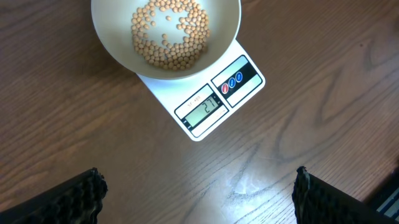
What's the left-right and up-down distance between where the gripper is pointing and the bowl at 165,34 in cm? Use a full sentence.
Lining up the fingers on the bowl at 165,34 means moving them 5.0 cm left and 4.5 cm up.
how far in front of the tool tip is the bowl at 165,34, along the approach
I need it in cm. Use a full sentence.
Moving straight along its axis, the tool tip reaches the level of the bowl at 165,34 after 23.1 cm.
